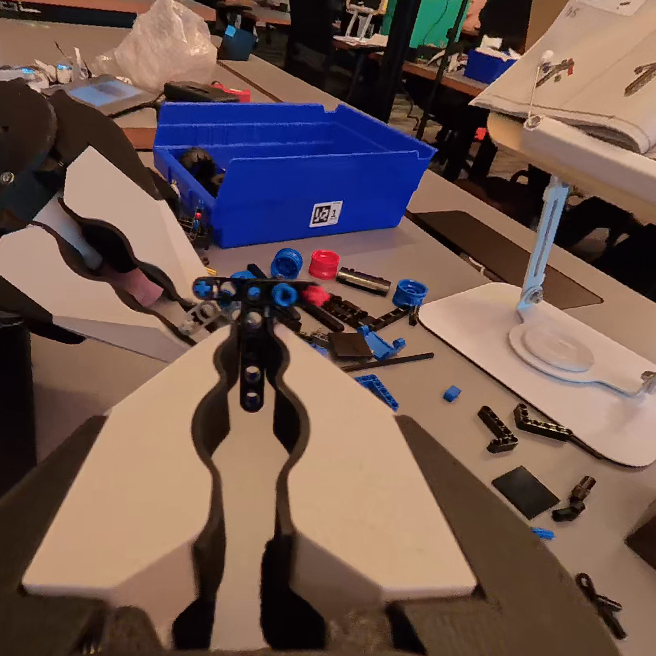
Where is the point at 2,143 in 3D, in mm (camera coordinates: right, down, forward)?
(-134, -74, 176)

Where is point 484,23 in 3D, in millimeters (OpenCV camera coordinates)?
(745, -1528, 2714)

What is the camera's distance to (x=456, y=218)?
74.0 cm

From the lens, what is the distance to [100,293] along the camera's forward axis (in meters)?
0.162

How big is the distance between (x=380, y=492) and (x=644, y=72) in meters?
0.421

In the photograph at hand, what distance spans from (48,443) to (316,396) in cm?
25.3

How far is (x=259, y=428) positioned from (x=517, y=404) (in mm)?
222

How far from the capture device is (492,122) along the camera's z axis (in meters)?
0.473

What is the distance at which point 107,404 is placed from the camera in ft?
1.001

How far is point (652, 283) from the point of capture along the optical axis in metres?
2.033

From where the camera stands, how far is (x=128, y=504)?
2.67 inches

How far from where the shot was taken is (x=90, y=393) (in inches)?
12.17

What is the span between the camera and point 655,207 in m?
0.356

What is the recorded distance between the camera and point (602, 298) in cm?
61.1

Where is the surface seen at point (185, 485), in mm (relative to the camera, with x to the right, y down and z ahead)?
(-25, 27, 73)
